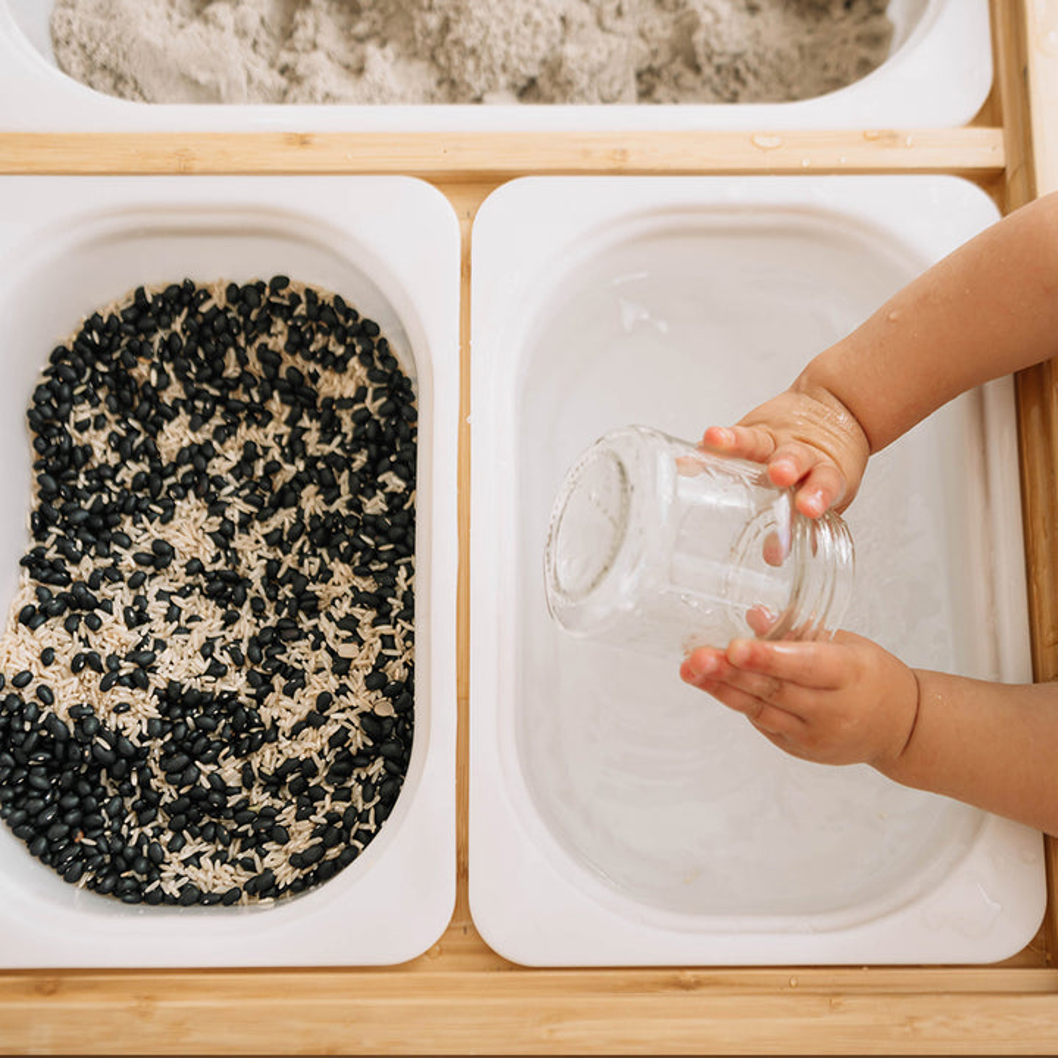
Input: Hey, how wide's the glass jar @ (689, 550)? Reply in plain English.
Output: To grasp the glass jar @ (689, 550), the gripper must open about 0.087m.
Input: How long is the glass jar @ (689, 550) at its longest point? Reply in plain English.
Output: Measured end to end, the glass jar @ (689, 550) is approximately 0.130m.
